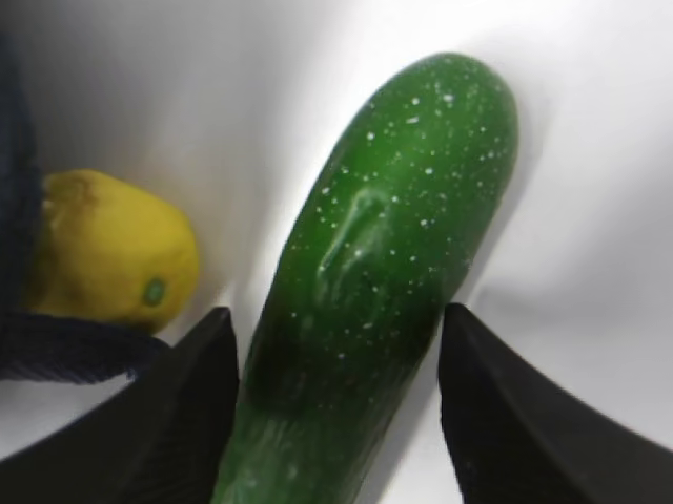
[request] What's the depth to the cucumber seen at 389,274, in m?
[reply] 0.112 metres
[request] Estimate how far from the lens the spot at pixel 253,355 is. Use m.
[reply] 0.127 metres
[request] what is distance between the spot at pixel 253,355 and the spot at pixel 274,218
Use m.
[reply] 0.051 metres
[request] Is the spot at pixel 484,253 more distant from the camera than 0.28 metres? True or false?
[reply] false
